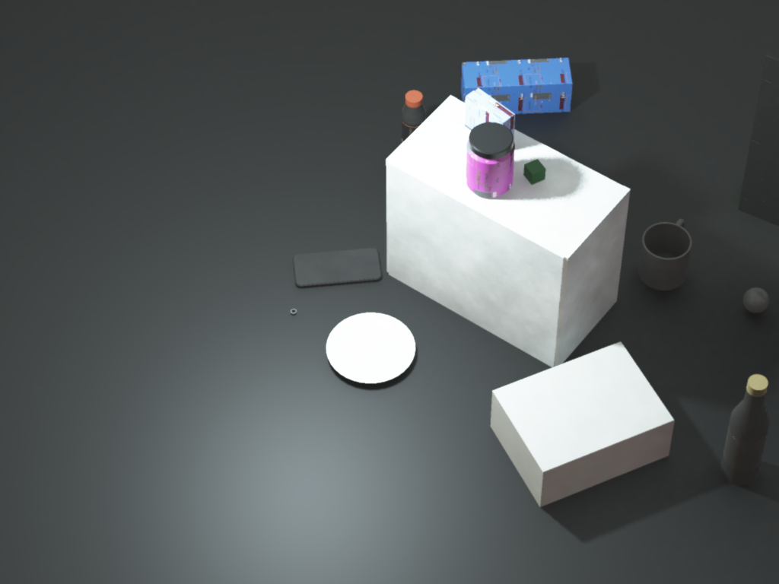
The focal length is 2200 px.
Of the two, the point at (x=326, y=24) and the block located at (x=534, y=172), the one nearest the camera is the block located at (x=534, y=172).
The real-world distance between the point at (x=71, y=179) and the ball located at (x=755, y=299) is approximately 1.21 m.
Going straight from the phone located at (x=337, y=268) to the box located at (x=522, y=84) covers 0.50 m.
Relative to the camera, the ball located at (x=755, y=299) sits at a depth of 3.65 m.
The distance from the camera to the box located at (x=522, y=84) is 3.92 m.
The z-distance from the camera to the phone located at (x=337, y=268) is 3.74 m.
